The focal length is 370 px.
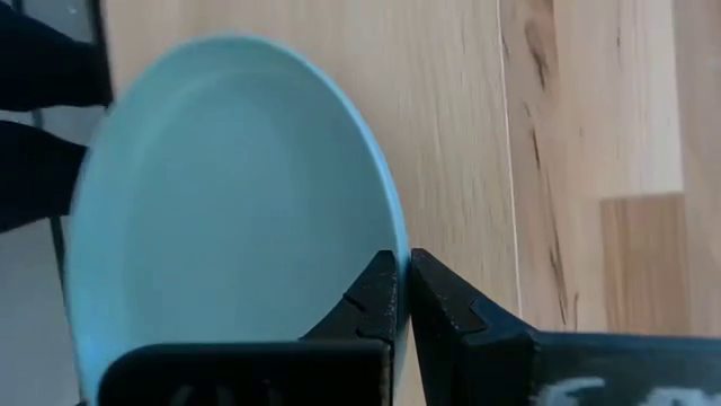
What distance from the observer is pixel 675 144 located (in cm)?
15.7

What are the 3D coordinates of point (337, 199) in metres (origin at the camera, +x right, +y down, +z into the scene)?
(-0.011, -0.002, 0.127)

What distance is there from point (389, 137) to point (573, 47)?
0.316 feet

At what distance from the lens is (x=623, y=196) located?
0.17 meters

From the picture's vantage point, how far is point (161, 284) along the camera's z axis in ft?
0.55

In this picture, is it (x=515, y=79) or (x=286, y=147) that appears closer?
(x=286, y=147)

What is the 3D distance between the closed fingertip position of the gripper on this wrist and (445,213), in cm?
4.7

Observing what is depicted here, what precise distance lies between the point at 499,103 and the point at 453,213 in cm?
4.6

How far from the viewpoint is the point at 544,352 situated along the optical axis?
3.6 centimetres

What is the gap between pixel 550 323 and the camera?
180mm

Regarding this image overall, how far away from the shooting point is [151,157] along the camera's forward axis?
6.45 inches

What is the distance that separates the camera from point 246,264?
5.89 inches

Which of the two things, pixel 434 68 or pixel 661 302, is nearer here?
pixel 434 68

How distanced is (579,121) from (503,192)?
0.205 ft

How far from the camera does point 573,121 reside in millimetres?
168

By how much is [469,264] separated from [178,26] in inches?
6.87

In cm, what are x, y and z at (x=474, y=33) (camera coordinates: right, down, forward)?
(4.0, -6.5, 13.7)

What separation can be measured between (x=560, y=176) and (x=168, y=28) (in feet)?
0.66

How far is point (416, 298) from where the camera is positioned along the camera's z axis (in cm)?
8.6

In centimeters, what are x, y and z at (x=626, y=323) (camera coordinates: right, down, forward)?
(12.1, 5.5, 16.9)

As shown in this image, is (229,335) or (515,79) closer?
(229,335)

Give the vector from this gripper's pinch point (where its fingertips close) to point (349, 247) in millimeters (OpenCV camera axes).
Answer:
(-17, -4, 15)

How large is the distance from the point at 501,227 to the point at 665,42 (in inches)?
4.28

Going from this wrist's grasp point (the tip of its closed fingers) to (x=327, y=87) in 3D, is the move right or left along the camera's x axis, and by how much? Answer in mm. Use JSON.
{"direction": "left", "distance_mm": 24}

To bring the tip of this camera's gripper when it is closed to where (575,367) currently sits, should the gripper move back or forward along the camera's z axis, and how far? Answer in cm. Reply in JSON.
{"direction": "back", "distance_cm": 7.5}
